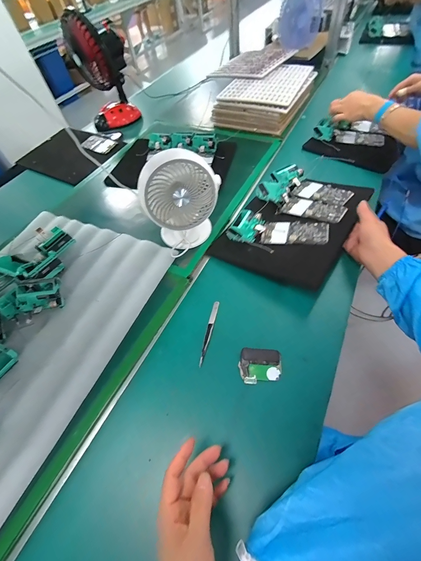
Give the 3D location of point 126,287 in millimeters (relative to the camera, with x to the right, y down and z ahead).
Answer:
(-178, 14, 537)

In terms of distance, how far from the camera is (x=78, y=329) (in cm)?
47.0

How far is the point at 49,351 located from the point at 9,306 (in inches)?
5.06

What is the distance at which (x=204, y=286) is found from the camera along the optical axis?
1.699ft

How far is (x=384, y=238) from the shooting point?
1.473ft

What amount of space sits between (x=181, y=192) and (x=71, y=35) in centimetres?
79.2

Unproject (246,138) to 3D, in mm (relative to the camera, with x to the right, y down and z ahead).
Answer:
(114, -446, 797)

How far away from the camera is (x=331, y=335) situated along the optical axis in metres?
0.443

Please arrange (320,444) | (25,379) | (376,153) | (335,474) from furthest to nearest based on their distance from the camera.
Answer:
(376,153) > (25,379) > (320,444) > (335,474)

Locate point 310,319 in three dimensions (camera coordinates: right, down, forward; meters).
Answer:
(0.180, 0.070, 0.458)

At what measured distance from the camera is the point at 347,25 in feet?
4.507

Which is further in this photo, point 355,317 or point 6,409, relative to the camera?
point 355,317

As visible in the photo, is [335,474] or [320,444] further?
[320,444]

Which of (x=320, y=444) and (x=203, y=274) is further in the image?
(x=203, y=274)

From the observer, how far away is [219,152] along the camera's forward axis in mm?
756

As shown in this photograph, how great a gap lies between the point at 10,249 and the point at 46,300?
0.196 metres

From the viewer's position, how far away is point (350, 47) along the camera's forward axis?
50.59 inches

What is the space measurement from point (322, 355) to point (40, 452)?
0.462 meters

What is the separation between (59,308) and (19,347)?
9.0cm

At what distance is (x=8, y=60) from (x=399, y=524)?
6.239 feet

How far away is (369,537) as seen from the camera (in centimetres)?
18.6

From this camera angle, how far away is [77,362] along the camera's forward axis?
43.9cm

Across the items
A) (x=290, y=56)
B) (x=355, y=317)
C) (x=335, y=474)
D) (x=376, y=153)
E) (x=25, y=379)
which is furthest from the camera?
(x=355, y=317)
